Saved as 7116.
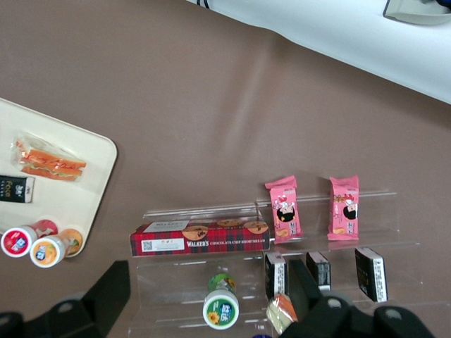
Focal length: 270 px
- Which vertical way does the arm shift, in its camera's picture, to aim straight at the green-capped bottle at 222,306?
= down
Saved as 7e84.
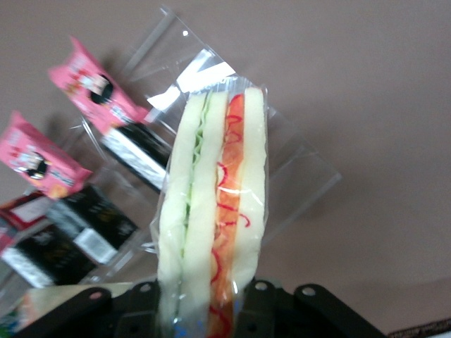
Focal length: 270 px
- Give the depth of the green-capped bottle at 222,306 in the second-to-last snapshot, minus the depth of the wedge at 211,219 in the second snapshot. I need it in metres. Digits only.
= 0.289
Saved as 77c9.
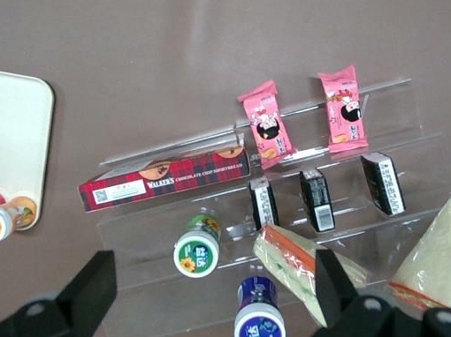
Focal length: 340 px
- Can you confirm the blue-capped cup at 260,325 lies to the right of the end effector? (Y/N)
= Y
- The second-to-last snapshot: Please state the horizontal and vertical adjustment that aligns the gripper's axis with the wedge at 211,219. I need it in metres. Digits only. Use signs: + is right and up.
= 0.003, 0.036
